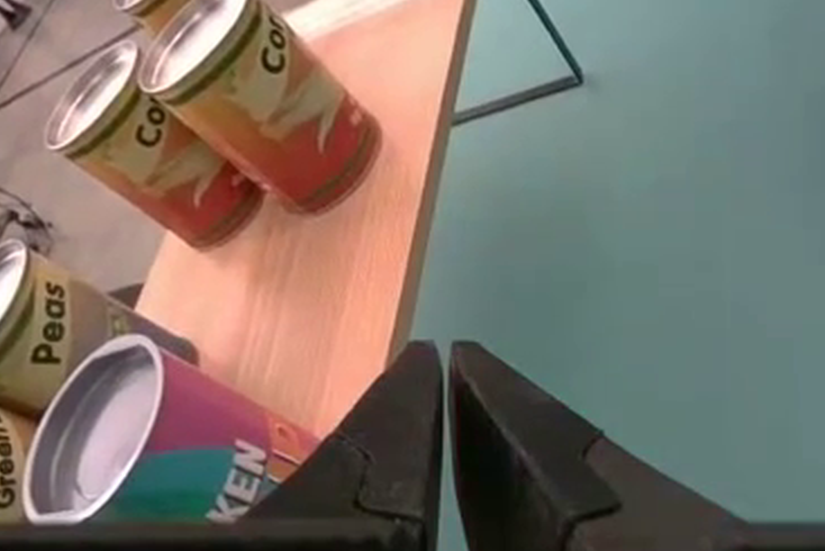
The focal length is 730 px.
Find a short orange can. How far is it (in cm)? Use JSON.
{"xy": [232, 70], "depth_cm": 30.4}
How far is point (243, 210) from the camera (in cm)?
39.6
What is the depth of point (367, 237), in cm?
33.2
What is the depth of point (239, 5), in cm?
30.6
